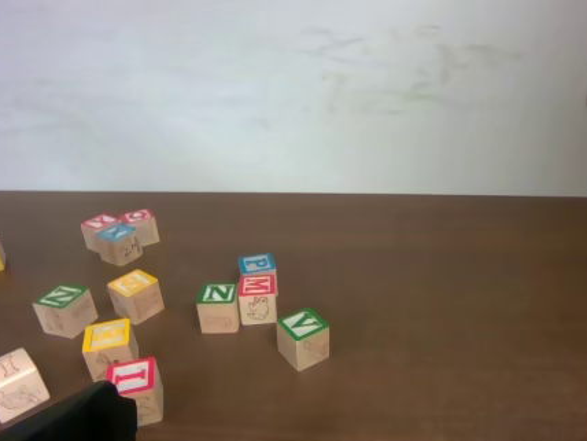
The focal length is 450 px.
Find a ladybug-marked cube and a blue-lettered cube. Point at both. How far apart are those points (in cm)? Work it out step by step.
Ladybug-marked cube: at (65, 308), depth: about 34.7 cm
Blue-lettered cube: at (117, 242), depth: about 44.4 cm
Difference across the image: about 5.3 cm
Depth difference = 44.4 - 34.7 = 9.7 cm
Straight-line distance = sqrt(difference across the image^2 + depth difference^2) = sqrt(5.3^2 + 9.7^2) = 11.1 cm
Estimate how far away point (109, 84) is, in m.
0.56
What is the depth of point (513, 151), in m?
0.60
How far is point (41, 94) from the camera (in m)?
0.56
